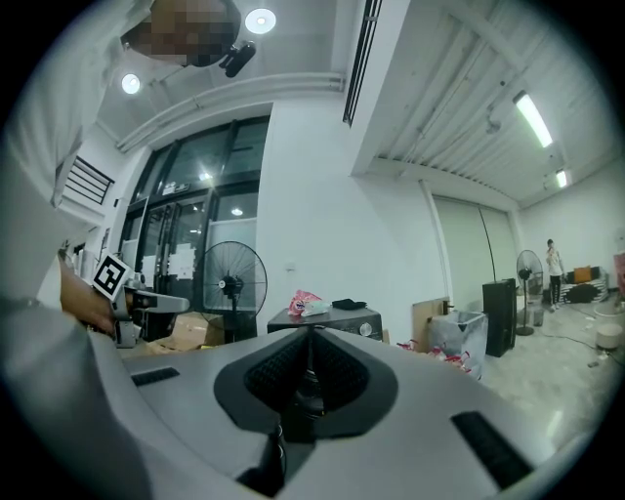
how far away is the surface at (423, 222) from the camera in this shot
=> 174 cm
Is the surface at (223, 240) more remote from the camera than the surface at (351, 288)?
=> yes
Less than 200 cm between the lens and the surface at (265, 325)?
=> yes
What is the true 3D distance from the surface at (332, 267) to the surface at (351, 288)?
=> 30 cm
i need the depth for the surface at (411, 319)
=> 146 cm
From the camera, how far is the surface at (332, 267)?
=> 156 cm
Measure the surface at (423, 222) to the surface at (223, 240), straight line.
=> 283 cm
